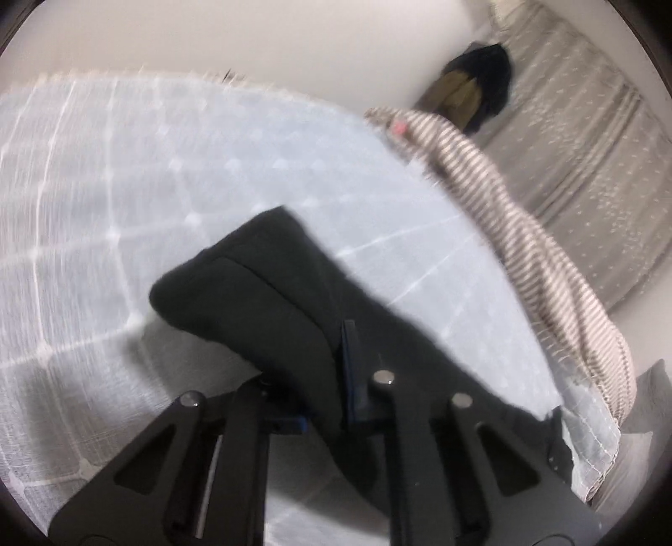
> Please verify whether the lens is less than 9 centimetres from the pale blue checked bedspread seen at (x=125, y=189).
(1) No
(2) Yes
1
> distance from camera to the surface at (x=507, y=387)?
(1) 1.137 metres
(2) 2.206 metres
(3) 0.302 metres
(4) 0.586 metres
3
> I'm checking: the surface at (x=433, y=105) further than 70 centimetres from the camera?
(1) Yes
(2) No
1
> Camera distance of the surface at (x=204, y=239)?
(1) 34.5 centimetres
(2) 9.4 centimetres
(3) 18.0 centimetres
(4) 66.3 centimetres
3
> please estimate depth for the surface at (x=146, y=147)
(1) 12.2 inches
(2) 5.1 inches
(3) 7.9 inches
3
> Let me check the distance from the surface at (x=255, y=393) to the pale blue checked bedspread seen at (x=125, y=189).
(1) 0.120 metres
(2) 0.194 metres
2
